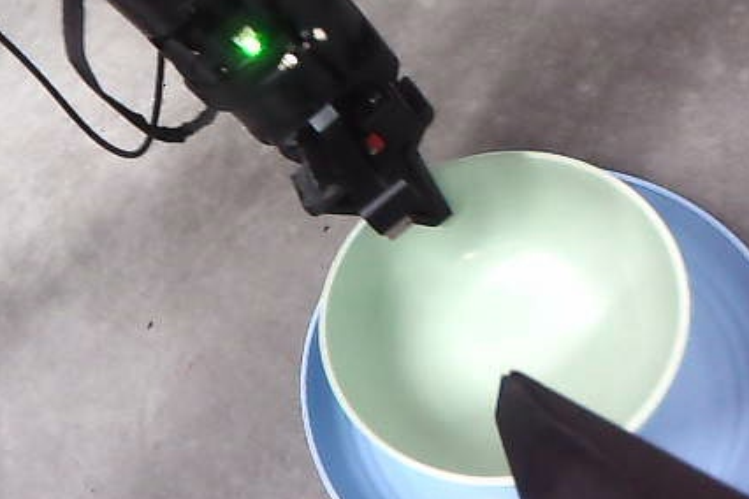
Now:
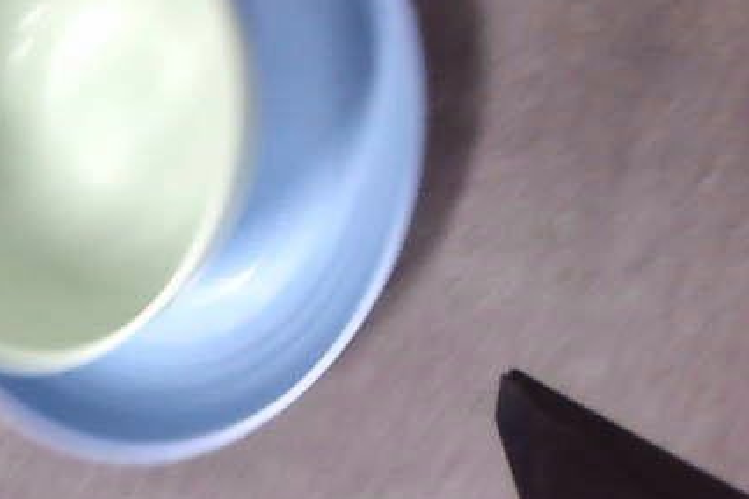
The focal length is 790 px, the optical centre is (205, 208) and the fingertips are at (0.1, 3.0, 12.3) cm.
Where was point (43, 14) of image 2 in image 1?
[498, 239]
